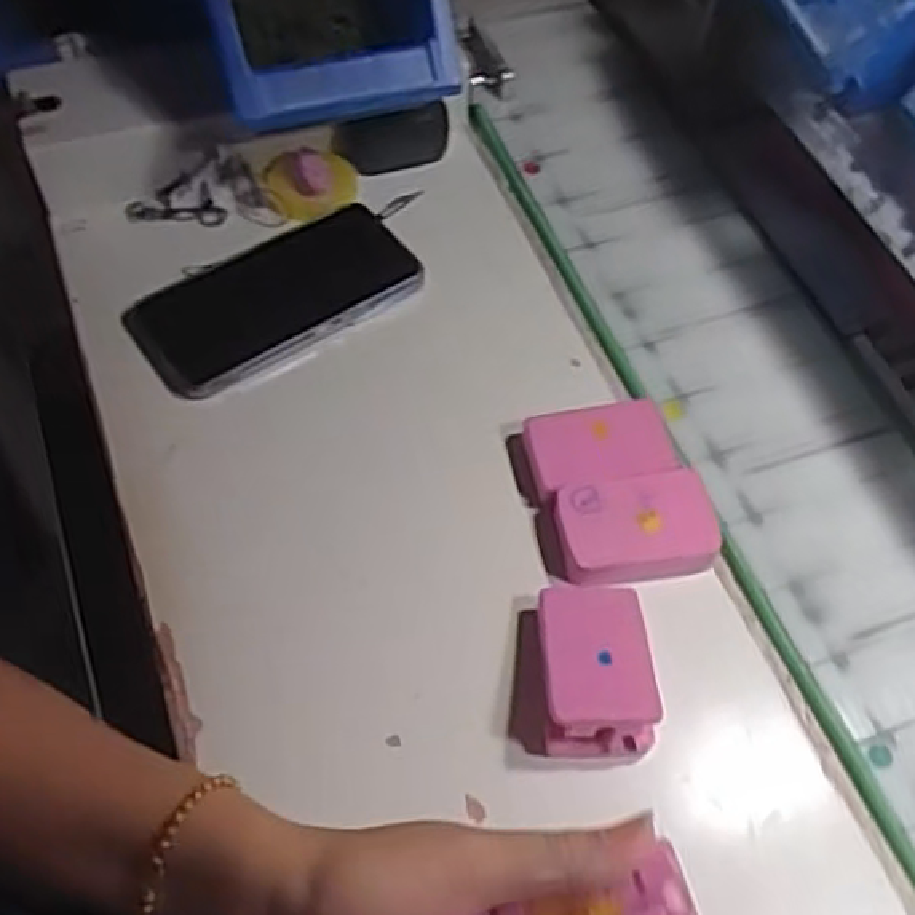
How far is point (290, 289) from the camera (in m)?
0.531
